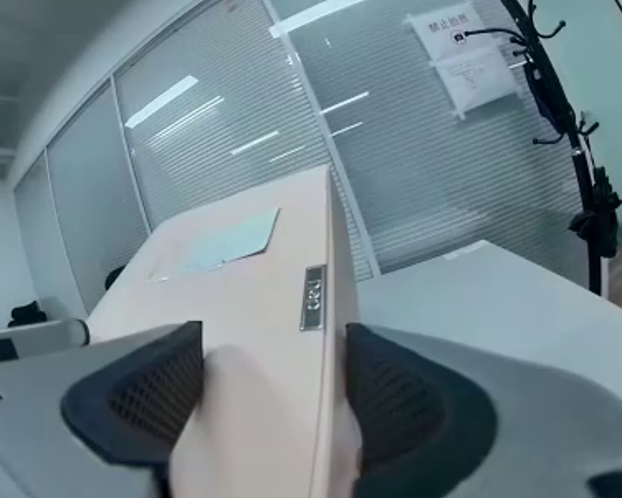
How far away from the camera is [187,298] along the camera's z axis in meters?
0.14

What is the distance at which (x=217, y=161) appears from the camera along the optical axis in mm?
1051

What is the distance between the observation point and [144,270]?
0.583 feet

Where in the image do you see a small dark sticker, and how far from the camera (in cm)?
(315, 298), 12.3 cm

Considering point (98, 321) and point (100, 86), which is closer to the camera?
point (98, 321)

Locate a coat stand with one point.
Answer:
(550, 67)

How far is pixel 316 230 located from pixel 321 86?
0.99 meters

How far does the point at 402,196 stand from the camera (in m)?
0.96

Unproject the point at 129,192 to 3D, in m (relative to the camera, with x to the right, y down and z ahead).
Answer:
(-1.060, -0.299, 1.188)

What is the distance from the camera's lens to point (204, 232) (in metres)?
0.19

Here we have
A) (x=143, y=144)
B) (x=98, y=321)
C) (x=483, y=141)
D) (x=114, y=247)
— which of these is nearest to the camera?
(x=98, y=321)

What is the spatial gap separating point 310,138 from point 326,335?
980 millimetres

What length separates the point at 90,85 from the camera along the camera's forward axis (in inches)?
41.45

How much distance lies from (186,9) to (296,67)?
2.592 feet

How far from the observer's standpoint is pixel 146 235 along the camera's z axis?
122.7cm

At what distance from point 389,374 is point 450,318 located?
0.60m

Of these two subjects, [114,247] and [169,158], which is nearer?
[169,158]

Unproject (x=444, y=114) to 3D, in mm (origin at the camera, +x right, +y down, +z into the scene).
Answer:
(543, -499, 843)

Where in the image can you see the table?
[531, 335]

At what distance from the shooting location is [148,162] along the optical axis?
3.683 feet
